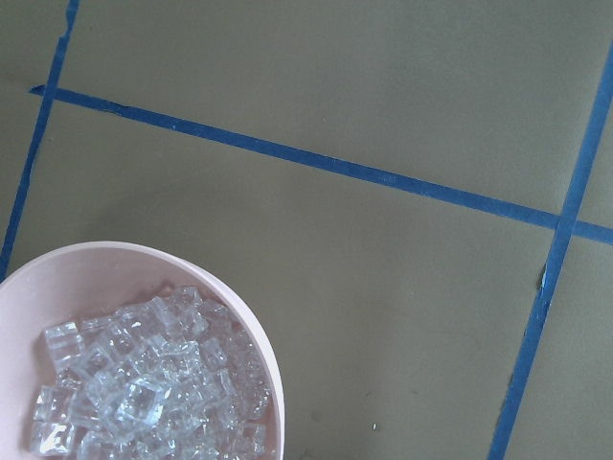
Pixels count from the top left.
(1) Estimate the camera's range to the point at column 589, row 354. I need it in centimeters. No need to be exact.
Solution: 29 centimeters
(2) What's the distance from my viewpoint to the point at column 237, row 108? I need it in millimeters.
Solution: 334 millimeters
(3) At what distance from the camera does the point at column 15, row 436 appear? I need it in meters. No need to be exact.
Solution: 0.29 meters
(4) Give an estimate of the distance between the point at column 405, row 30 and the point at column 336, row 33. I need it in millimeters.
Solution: 49 millimeters
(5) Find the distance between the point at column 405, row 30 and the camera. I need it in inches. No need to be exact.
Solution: 12 inches
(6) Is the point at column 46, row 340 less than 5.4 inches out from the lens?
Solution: no
